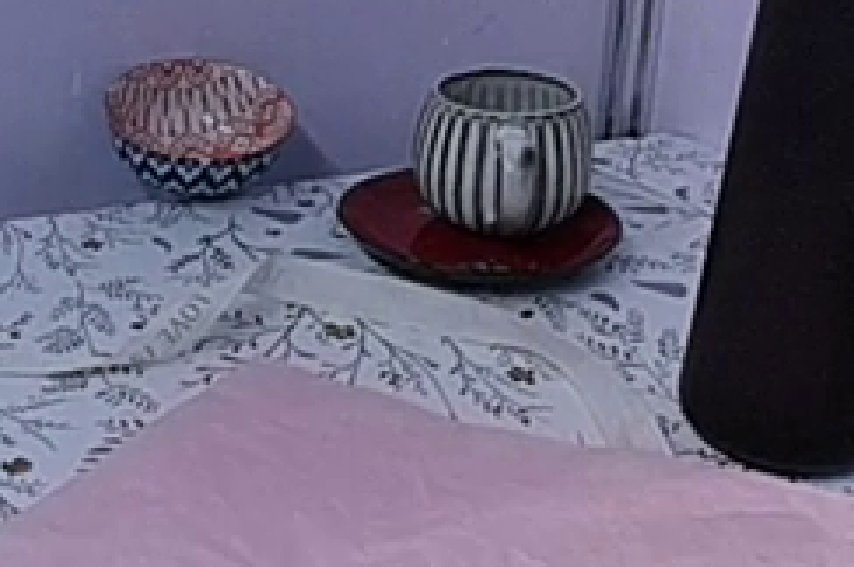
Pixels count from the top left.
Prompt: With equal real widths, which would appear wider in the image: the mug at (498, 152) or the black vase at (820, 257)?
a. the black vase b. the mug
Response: a.

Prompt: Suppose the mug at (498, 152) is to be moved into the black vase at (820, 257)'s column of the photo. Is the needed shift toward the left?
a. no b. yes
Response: a.

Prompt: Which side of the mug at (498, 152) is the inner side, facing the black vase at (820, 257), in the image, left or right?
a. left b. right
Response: b.

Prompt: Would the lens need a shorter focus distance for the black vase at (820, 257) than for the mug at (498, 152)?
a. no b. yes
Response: b.

